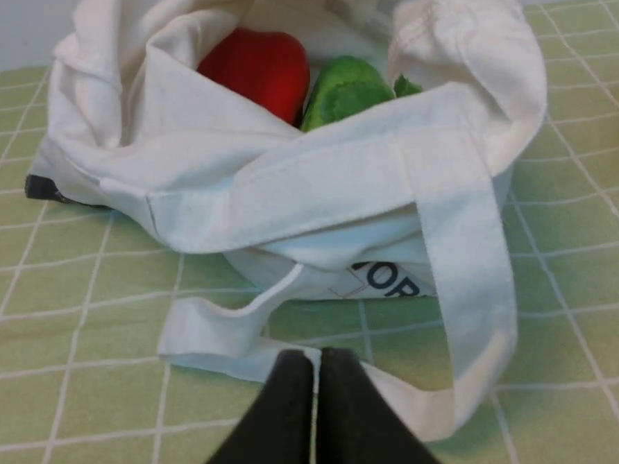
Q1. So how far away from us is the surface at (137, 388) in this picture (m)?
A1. 0.287 metres

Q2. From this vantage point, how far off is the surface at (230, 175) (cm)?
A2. 22.8 centimetres

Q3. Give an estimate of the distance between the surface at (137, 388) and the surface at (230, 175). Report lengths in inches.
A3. 4.8 inches

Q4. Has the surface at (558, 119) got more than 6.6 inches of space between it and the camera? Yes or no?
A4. Yes

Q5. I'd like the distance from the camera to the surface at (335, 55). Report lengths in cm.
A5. 35.6 centimetres

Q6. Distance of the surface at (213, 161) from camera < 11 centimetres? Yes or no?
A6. No

